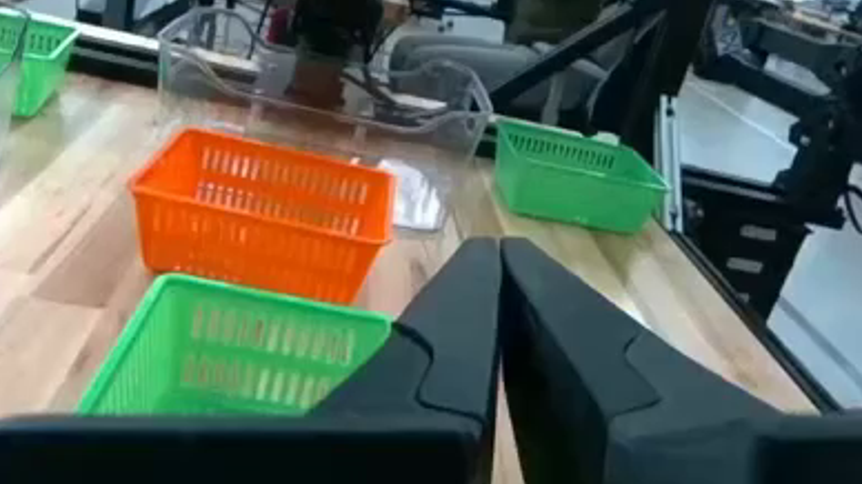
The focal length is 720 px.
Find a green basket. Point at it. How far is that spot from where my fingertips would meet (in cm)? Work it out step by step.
Where the fingertips would meet: at (508, 273), depth ~ 11.0 cm
Green basket: at (574, 178), depth ~ 65.1 cm
Forward = object depth - fingertip depth = 65.1 - 11.0 = 54.1 cm
Right of the fingertips ~ 10.9 cm
Down from the fingertips ~ 0.9 cm
Distance = sqrt(forward**2 + right**2 + down**2) = sqrt(54.1**2 + 10.9**2 + 0.9**2) = 55.2 cm
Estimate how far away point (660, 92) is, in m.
0.79
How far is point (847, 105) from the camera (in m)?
0.82
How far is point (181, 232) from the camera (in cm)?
42.3
